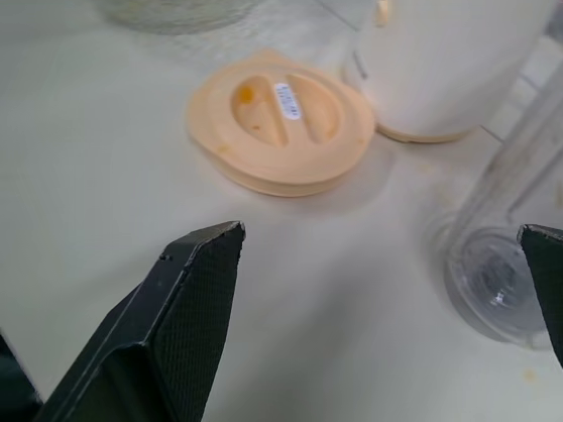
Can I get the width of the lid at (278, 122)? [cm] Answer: Looks like 12.3 centimeters.
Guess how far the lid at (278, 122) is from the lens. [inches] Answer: Around 10.8 inches.
